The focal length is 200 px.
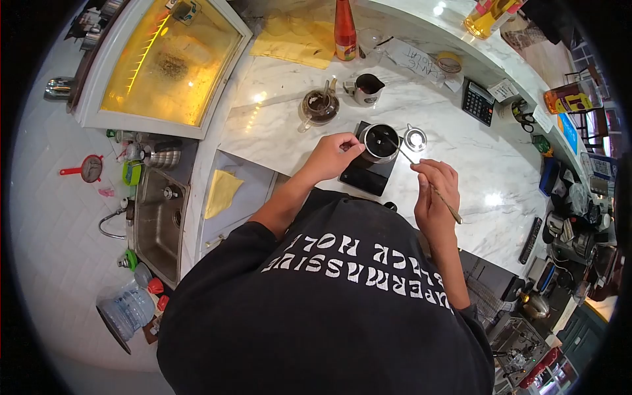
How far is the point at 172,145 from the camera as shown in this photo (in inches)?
22.91

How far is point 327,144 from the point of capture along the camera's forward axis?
0.38m

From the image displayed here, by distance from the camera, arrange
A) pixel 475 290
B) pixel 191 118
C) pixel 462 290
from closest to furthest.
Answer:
pixel 462 290 → pixel 191 118 → pixel 475 290

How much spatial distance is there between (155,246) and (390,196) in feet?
4.08

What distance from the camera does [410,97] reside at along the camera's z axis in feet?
1.68

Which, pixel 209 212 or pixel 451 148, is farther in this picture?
pixel 209 212

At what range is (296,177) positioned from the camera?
0.38 metres

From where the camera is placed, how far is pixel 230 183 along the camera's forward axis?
2.435 ft

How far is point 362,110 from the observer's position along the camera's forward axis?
0.54 metres

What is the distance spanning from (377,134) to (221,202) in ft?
2.05

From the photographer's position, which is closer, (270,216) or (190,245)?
(270,216)

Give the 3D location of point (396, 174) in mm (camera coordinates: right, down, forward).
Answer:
(220, -90, 557)

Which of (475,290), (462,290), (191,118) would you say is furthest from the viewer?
(475,290)

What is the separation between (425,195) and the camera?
271 millimetres

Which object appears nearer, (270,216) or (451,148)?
(270,216)

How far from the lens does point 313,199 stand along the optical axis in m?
0.60

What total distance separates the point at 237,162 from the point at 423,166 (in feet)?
2.38

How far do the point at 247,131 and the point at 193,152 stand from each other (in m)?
0.23

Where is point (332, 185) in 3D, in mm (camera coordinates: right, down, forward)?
(35, -57, 589)

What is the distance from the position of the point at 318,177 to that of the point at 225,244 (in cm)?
20.9

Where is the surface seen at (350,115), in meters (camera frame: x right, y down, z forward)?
(0.086, -0.262, 0.547)

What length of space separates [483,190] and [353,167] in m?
0.47

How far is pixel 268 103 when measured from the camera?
57.0 cm
